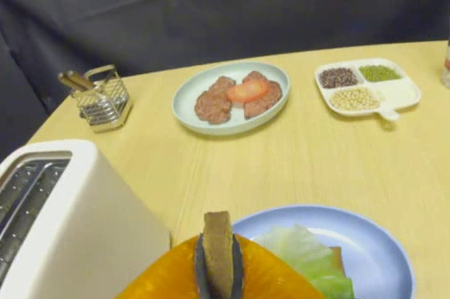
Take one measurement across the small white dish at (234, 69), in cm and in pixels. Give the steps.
True size ≈ 20.1 cm
Edge pixels: (176, 117), (289, 79)
Apparent size = sqrt((289 - 176)^2 + (117 - 79)^2) = 119 px
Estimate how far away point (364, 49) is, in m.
0.58
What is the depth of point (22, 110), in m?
0.74
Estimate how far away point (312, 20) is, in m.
0.67
